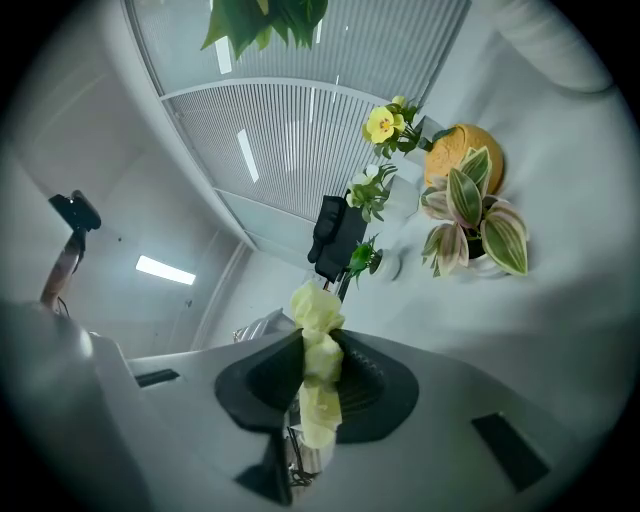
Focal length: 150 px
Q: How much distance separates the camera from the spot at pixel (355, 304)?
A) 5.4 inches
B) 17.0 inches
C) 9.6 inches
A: B
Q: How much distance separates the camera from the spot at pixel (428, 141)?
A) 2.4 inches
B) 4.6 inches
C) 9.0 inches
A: B
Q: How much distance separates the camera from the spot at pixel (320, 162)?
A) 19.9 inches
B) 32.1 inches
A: B
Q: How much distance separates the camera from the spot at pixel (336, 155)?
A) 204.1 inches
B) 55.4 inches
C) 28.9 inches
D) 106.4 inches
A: C
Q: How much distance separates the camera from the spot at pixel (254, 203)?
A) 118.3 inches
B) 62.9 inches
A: B
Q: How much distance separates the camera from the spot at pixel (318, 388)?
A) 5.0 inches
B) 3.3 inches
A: B
